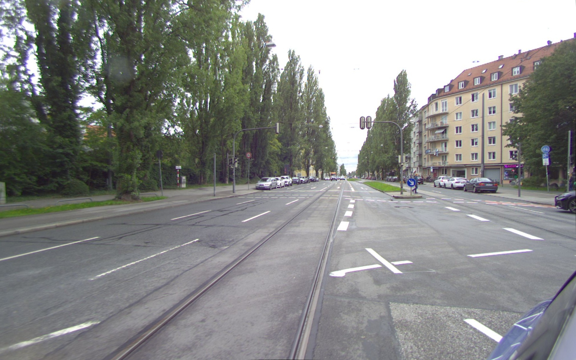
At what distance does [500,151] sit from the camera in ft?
177

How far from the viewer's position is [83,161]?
69.3 ft

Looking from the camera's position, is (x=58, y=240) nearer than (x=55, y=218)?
Yes

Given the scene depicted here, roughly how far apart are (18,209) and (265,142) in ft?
147

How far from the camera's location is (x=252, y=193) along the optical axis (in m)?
27.5

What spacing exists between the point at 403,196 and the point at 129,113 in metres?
17.5

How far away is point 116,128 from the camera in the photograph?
49.3ft

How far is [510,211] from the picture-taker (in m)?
11.9

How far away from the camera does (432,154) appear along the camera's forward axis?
67.3 metres

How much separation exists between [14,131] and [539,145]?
40099 mm

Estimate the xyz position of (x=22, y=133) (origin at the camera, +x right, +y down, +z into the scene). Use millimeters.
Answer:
(-16401, -2570, 18671)

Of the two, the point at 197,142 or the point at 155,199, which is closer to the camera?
the point at 155,199

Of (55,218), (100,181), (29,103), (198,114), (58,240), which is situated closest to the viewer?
(58,240)

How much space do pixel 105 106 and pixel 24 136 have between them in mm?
6182

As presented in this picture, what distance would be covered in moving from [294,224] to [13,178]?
1831 centimetres

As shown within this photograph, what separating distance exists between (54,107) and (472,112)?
213 ft

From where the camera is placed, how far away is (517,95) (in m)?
38.1

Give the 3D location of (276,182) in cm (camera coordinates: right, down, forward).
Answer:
(-93, 74, 3743)

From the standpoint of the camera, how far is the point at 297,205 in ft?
48.4

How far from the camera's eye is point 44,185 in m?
18.7

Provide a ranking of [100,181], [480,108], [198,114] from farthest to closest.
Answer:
[480,108], [198,114], [100,181]

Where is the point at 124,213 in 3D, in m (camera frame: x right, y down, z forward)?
(-6.79, 1.50, 12.67)
